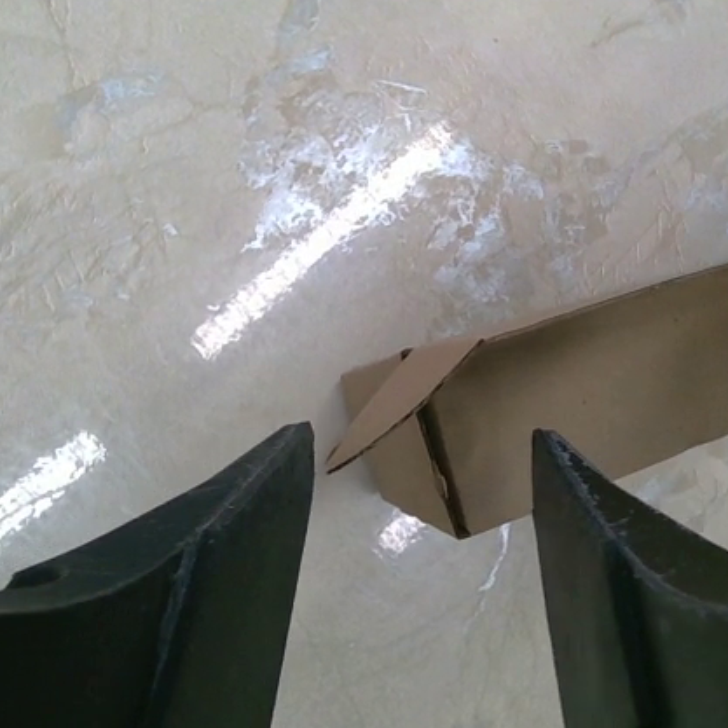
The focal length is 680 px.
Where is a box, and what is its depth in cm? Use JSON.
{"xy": [646, 374], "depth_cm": 19.5}
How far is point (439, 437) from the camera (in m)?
0.176
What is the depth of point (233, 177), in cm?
26.7
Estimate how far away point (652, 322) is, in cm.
19.6
